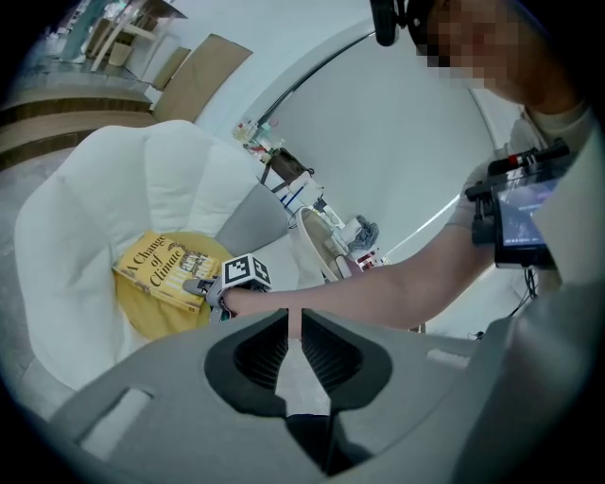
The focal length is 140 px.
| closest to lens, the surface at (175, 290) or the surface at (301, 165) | surface at (175, 290) |
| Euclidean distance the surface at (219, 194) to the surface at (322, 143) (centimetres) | 97.7 |
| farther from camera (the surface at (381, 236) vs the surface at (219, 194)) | surface at (381, 236) |
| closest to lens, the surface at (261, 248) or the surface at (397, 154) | surface at (261, 248) |
